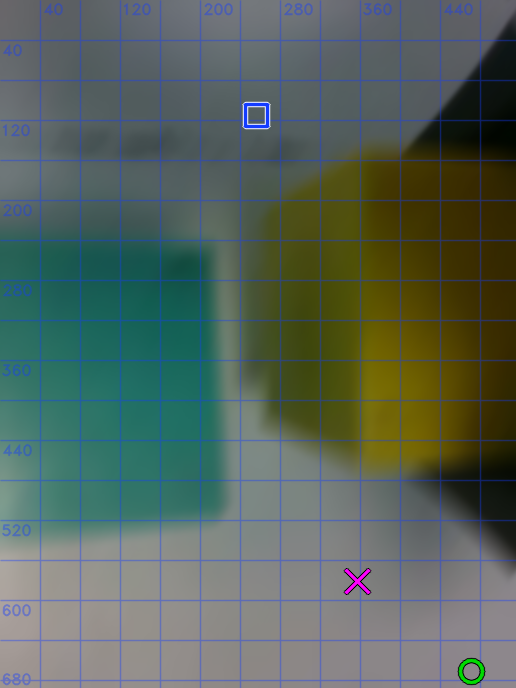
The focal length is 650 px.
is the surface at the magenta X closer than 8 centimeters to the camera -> No.
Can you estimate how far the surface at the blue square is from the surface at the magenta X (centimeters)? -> 10.9 centimeters.
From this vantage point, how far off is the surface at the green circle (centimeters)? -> 16.0 centimeters.
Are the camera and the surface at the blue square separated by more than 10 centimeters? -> Yes.
